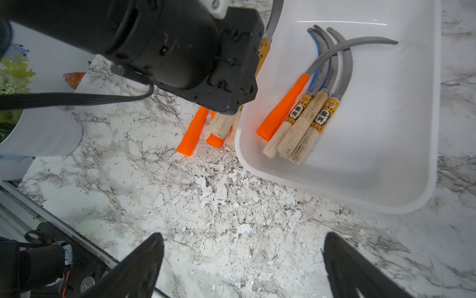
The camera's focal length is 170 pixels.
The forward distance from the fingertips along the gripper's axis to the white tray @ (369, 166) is one hundred sixty-eight millimetres.
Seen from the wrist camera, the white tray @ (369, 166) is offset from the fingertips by two hundred nine millimetres to the right.
